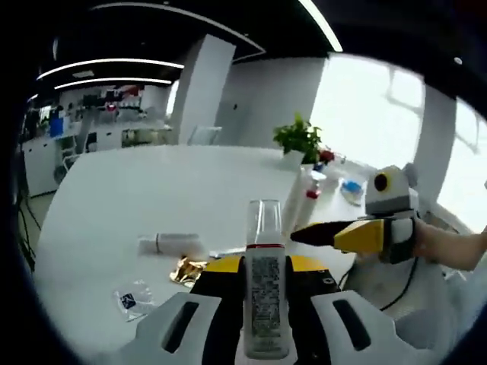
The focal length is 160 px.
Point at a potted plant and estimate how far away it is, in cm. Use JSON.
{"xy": [300, 137], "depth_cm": 103.3}
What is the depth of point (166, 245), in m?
0.237
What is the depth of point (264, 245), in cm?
10.4
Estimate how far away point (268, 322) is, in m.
0.075
